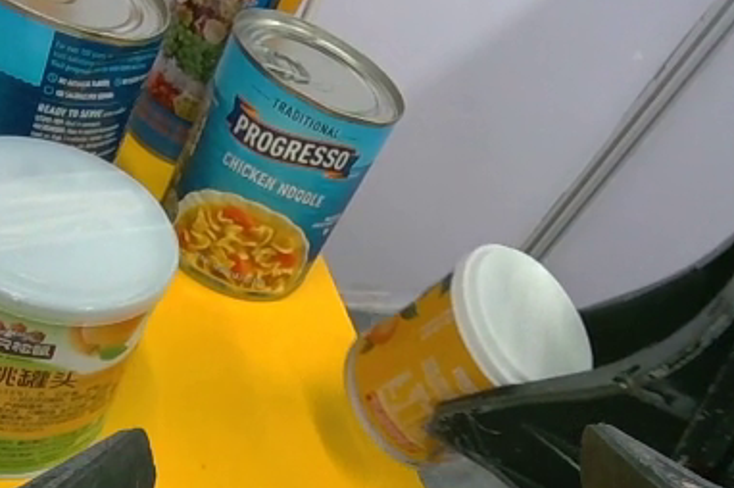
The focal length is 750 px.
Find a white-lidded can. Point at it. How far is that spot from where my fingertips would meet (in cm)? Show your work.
Where the fingertips would meet: pixel (362, 443), depth ≈ 14.9 cm
White-lidded can: pixel (39, 300), depth ≈ 19.9 cm
Ahead = object depth − fingertip depth = 19.9 − 14.9 = 5.0 cm
Right of the fingertips ≈ -8.7 cm
Down from the fingertips ≈ -3.1 cm
Total distance = √(ahead² + right² + down²) = √(5.0² + (-8.7)² + (-3.1)²) = 10.5 cm
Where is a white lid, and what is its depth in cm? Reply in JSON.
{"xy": [527, 314], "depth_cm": 27.1}
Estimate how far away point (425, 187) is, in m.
0.944
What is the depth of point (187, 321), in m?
0.345
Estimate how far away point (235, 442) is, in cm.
30.9
